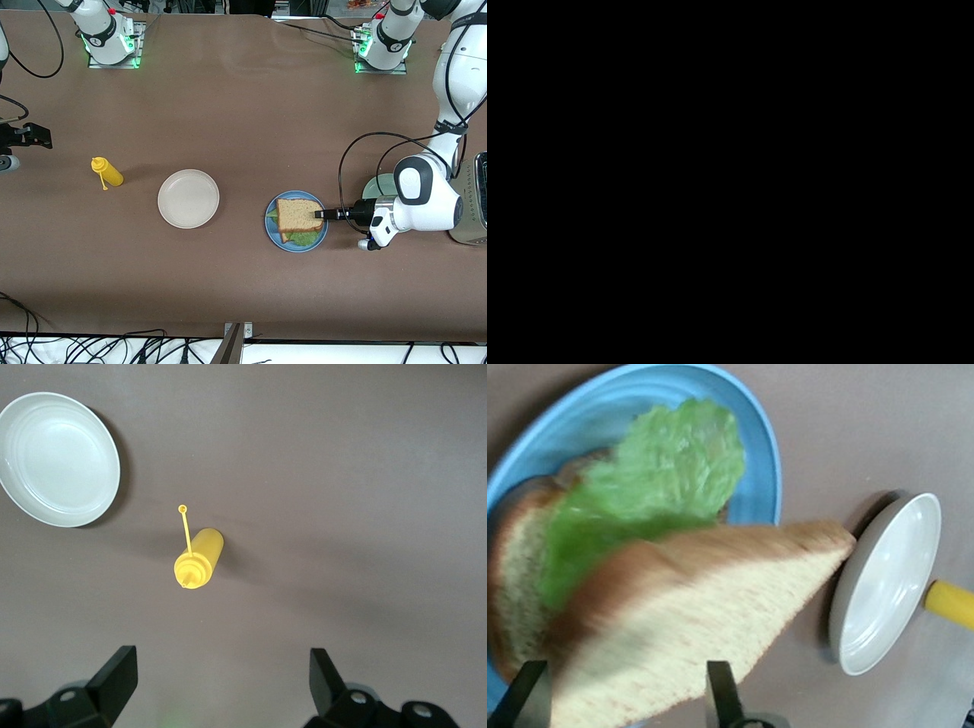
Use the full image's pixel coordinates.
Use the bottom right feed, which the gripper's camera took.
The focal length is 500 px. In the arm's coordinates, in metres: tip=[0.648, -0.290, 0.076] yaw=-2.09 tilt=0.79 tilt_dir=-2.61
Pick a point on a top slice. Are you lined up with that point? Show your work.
Top slice: at (680, 620)
Where the gripper would land if lowered vertically: (606, 666)
Error right in the picture ≈ 0.029 m
Error up in the picture ≈ 0.007 m
Picture right, in the arm's axes = (cos(yaw), sin(yaw)) = (cos(-2.09), sin(-2.09)) = (-0.496, -0.868)
Picture up, in the arm's axes = (-sin(yaw), cos(yaw)) = (0.868, -0.496)
Move = error right * picture right + error up * picture up = 0.029 * (-0.496, -0.868) + 0.007 * (0.868, -0.496) = (-0.008, -0.029) m
Goal = tip + move = (0.648, -0.290) + (-0.008, -0.029) = (0.640, -0.319) m
Length of the move = sqrt((-0.008)^2 + (-0.029)^2) = 0.030 m
Lined up (within 0.02 m)? 0.030 >= 0.02, so no
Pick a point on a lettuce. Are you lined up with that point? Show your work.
Lettuce: at (655, 474)
Where the gripper would land if lowered vertically: (606, 666)
Error right in the picture ≈ 0.058 m
Error up in the picture ≈ 0.044 m
Picture right, in the arm's axes = (cos(yaw), sin(yaw)) = (cos(-2.09), sin(-2.09)) = (-0.496, -0.868)
Picture up, in the arm's axes = (-sin(yaw), cos(yaw)) = (0.868, -0.496)
Move = error right * picture right + error up * picture up = 0.058 * (-0.496, -0.868) + 0.044 * (0.868, -0.496) = (0.009, -0.072) m
Goal = tip + move = (0.648, -0.290) + (0.009, -0.072) = (0.657, -0.362) m
Length of the move = sqrt(0.009^2 + (-0.072)^2) = 0.073 m
Lined up (within 0.02 m)? 0.073 >= 0.02, so no
